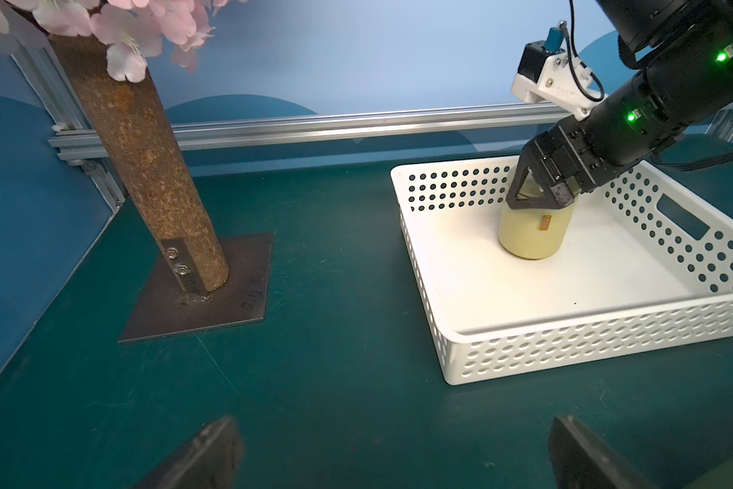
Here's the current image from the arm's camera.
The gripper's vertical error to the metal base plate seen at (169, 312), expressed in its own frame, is 13 cm down.
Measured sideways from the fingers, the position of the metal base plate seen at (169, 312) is 24 cm left.
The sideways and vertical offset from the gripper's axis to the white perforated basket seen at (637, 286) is 27 cm right and 12 cm down.
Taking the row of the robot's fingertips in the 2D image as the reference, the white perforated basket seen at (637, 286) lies above it.
